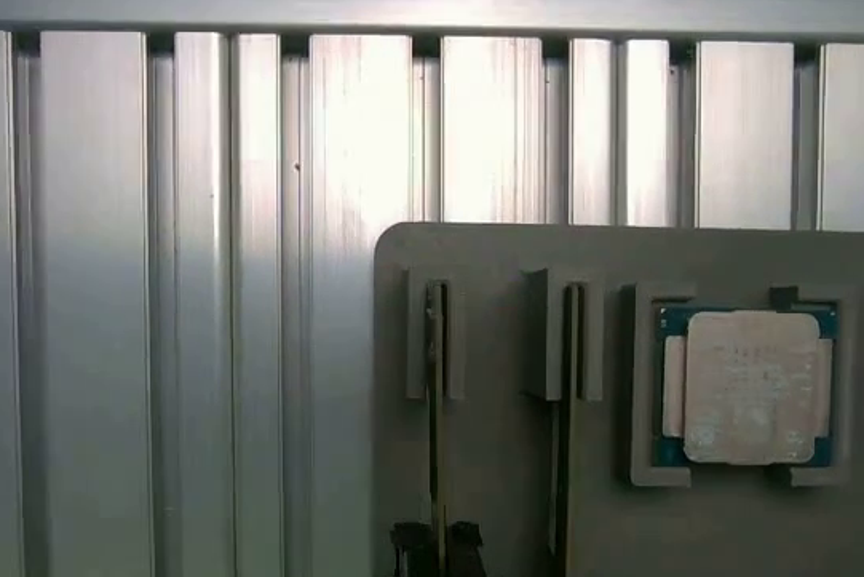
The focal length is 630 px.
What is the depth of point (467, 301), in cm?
18.6
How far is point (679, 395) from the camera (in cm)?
17.5
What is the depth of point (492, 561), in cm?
18.7
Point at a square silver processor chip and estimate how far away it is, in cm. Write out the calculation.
Location: (751, 406)
Edge pixels: (751, 463), (758, 311)
Span in pixels = √((758 − 751)² + (463 − 311)²) = 152 px
True span ≈ 4.3 cm
Distance from the camera = focal length × true span / span in pixels = 630 × 4.3 / 152 = 17.8 cm
